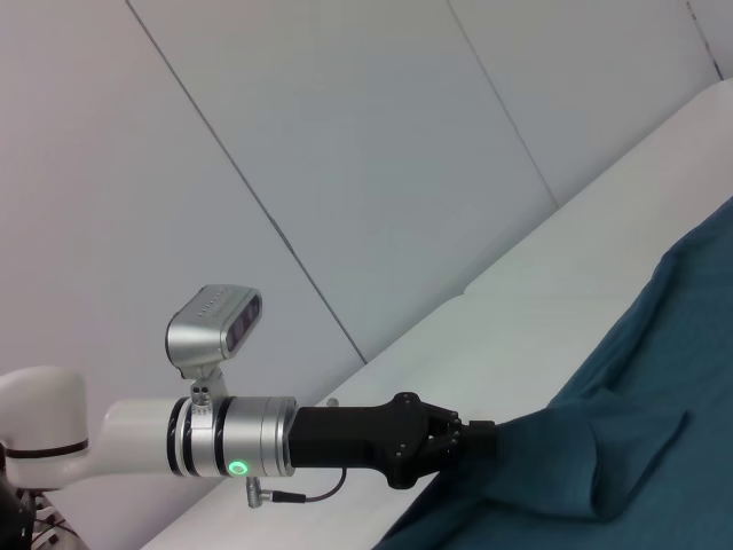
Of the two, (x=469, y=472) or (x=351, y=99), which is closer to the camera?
(x=469, y=472)

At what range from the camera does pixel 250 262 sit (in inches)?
34.38

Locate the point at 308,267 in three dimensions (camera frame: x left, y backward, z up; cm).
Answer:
(8.4, -90.4, 1.4)

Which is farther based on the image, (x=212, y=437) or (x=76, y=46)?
(x=76, y=46)

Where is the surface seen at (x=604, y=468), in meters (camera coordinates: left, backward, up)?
(-0.150, -0.453, -0.123)

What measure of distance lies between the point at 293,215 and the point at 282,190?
0.115 feet

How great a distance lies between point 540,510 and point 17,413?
357mm

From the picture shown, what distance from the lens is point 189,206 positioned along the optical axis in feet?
2.748

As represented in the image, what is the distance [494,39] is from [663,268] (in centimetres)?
48.6

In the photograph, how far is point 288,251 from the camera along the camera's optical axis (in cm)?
89.2

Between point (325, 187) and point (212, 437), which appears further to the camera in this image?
point (325, 187)

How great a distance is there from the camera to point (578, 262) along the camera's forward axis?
31.62 inches

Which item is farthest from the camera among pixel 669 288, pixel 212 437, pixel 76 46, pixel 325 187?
pixel 325 187

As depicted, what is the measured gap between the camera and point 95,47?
78.1 cm

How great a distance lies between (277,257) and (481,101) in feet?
1.201

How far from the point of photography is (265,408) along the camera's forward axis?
50.0 cm

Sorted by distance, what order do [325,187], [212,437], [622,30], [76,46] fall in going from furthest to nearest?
[622,30] > [325,187] > [76,46] > [212,437]

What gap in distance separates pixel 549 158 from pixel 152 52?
1.868 feet

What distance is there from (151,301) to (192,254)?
7.4 centimetres

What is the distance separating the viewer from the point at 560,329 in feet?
2.245

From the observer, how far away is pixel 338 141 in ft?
2.969

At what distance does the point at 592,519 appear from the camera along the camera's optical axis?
0.423m

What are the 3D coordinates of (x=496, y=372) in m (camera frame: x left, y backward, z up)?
(-0.121, -0.682, -0.093)
